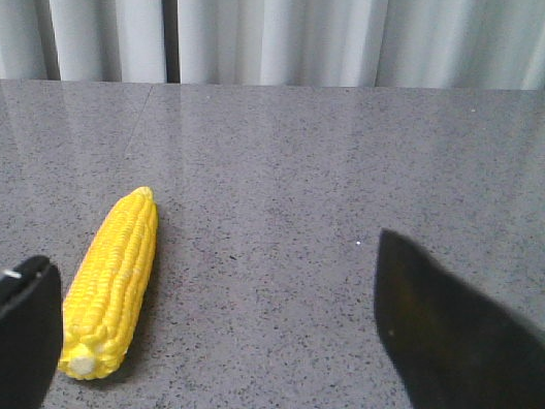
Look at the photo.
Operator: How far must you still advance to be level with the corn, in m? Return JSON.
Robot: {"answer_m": 0.161}
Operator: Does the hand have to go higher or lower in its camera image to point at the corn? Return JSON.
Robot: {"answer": "down"}
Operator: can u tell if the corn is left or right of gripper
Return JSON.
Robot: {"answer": "left"}
